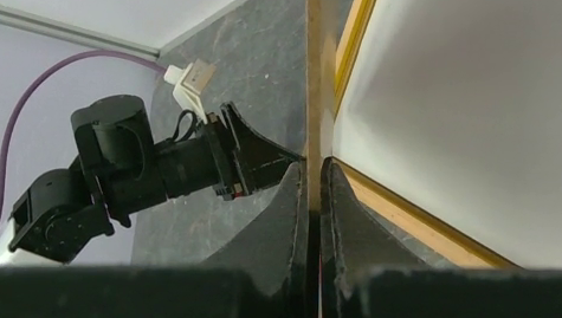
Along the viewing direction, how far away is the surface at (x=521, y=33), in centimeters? 40.3 cm.
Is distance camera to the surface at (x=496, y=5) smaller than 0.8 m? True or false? True.
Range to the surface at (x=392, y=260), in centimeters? 7.9 cm.
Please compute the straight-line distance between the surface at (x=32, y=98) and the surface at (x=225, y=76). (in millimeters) 464 mm.
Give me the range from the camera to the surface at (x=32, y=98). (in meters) 1.069 m.
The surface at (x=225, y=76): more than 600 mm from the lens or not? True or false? True.
